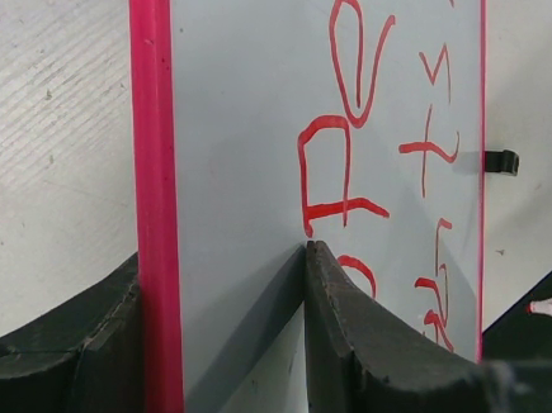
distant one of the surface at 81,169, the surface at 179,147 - the surface at 81,169
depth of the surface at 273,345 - 14 cm
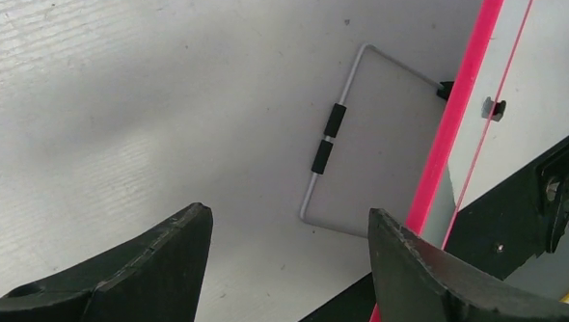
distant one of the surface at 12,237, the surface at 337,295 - the surface at 337,295
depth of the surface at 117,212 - 27 cm
